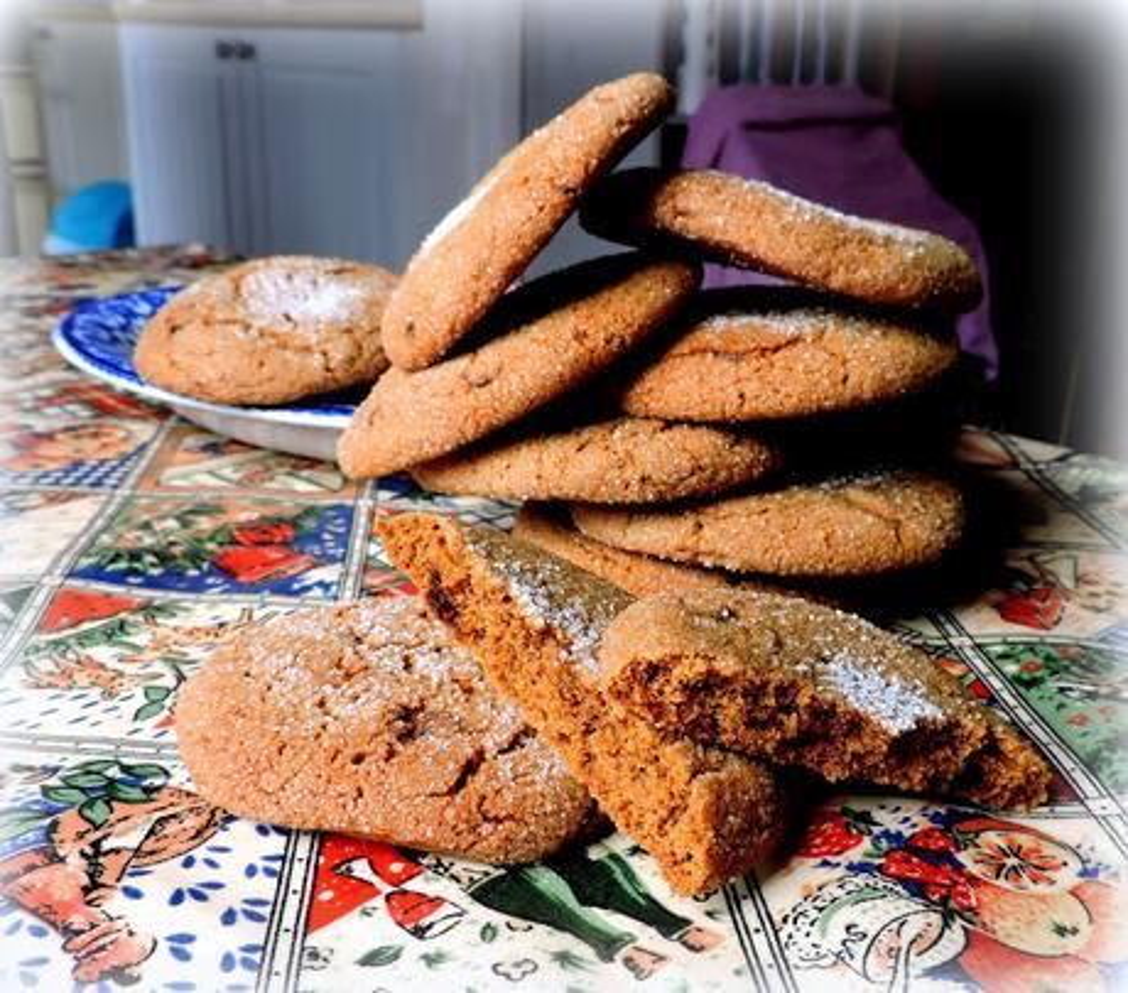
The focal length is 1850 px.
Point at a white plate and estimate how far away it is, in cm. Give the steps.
Pixel: (114, 366)
Edge pixels: (62, 319), (334, 447)
Size in the image = √((334 − 62)² + (447 − 319)²) = 301 px
True size ≈ 9.0 cm
Distance from the camera = focal length × true size ÷ size in the image = 1850 × 9.0 ÷ 301 = 55.3 cm
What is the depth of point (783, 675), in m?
0.331
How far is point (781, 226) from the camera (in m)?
0.391
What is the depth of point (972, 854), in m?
0.348
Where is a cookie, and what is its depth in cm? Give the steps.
Pixel: (815, 695)
Edge pixels: (609, 631), (1050, 773)
Size in the image = √((1050 − 609)² + (773 − 631)²) = 463 px
True size ≈ 8.5 cm
Distance from the camera = focal length × true size ÷ size in the image = 1850 × 8.5 ÷ 463 = 34.0 cm
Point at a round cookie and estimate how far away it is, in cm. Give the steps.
Pixel: (373, 736)
Edge pixels: (187, 682), (594, 810)
Size in the image = √((594 − 187)² + (810 − 682)²) = 427 px
True size ≈ 8.0 cm
Distance from the camera = focal length × true size ÷ size in the image = 1850 × 8.0 ÷ 427 = 34.7 cm
